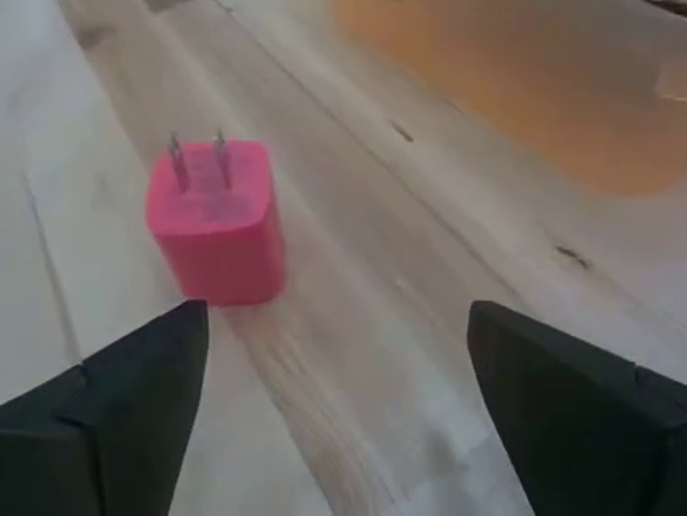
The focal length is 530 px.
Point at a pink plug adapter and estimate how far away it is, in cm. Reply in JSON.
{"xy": [212, 211], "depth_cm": 13.9}
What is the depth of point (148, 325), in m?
0.09
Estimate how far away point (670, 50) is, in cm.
12.7
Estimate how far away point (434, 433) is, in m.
0.14
